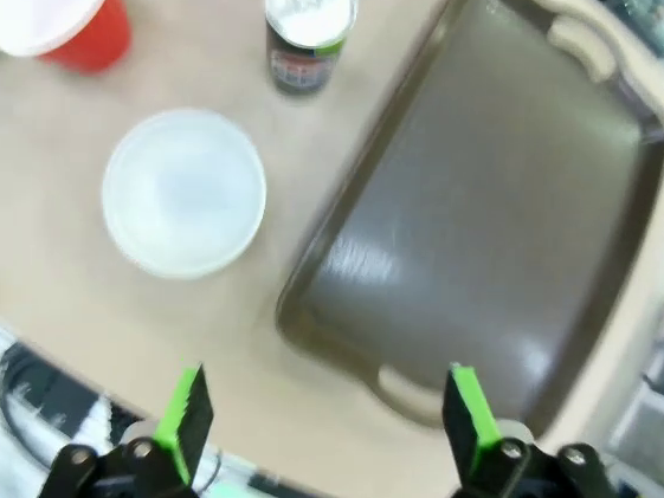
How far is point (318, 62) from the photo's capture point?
0.244 meters

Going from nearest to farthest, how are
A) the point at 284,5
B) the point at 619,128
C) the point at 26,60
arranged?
the point at 284,5, the point at 26,60, the point at 619,128

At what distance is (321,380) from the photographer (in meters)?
0.347

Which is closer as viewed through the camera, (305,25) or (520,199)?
(305,25)

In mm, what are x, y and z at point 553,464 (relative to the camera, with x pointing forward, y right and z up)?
(87, 55, -53)

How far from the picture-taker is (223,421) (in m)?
0.338

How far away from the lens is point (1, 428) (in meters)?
0.442

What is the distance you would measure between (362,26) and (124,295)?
0.299m

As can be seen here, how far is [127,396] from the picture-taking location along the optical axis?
32.6cm

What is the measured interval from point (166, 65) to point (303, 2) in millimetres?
157

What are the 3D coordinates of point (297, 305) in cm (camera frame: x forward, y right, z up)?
(33.2, -2.7, -4.4)

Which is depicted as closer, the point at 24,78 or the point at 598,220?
the point at 24,78

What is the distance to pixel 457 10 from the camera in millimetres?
333

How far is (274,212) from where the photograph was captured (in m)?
0.333

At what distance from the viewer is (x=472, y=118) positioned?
34.4cm

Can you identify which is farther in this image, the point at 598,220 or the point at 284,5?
the point at 598,220

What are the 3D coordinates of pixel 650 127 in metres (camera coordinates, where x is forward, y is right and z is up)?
(0.362, 0.345, 0.133)

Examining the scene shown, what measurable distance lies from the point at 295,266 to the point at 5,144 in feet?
0.938

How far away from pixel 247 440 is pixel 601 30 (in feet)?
1.788

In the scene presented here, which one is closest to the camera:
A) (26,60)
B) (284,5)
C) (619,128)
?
(284,5)

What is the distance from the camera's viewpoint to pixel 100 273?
1.040ft

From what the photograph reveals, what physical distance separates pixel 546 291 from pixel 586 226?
7.7cm

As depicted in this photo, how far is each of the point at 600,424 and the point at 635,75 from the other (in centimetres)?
146.3
